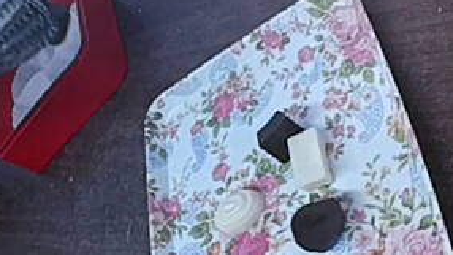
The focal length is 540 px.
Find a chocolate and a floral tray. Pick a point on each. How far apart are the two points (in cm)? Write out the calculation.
Chocolate: at (317, 224), depth ≈ 30.6 cm
Floral tray: at (309, 64), depth ≈ 37.8 cm
Gap in the image plane ≈ 10.6 cm
Depth gap = 37.8 - 30.6 = 7.2 cm
Straight-line distance = √(gap in the image plane² + depth gap²) = √(10.6² + 7.2²) = 12.8 cm
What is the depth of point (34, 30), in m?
0.385
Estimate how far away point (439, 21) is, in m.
0.319
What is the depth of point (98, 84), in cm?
53.8
